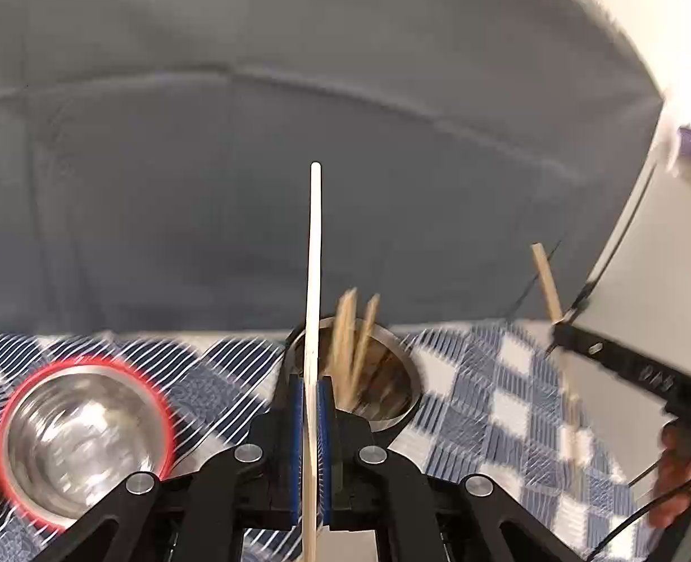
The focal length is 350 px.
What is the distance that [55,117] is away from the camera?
7.84 inches

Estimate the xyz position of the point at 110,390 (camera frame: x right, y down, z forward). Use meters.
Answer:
(-0.225, 0.105, 0.266)

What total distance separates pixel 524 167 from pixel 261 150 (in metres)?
0.346

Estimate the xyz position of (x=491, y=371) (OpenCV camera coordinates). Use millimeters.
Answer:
(247, 146, 530)

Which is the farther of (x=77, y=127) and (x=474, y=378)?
(x=474, y=378)

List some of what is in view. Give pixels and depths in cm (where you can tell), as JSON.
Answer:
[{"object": "red-rimmed steel bowl", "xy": [84, 442], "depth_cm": 23.8}, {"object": "pale chopstick", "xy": [312, 329]}]

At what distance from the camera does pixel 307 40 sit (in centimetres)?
24.8

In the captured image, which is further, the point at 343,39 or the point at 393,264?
the point at 393,264

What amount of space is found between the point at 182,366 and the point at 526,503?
474mm

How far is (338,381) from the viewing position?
271 mm

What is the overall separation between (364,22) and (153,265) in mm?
325

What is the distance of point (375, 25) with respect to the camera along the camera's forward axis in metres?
0.256

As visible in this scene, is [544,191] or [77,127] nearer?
[77,127]

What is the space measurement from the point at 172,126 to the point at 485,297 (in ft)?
1.728

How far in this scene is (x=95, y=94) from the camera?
20.6 centimetres

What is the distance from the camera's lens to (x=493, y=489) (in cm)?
6.2

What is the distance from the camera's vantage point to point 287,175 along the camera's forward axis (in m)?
0.323

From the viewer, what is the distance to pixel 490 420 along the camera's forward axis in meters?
0.443
